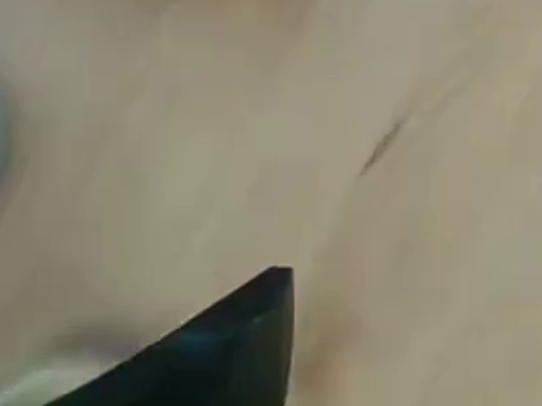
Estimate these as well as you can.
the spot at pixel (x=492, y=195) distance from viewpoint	10 inches.
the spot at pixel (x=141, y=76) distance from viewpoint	10 inches.
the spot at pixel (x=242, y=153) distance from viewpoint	10 inches.
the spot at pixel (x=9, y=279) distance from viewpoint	10 inches.
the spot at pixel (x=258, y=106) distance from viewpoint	10 inches.
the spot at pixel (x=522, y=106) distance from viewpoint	10 inches.
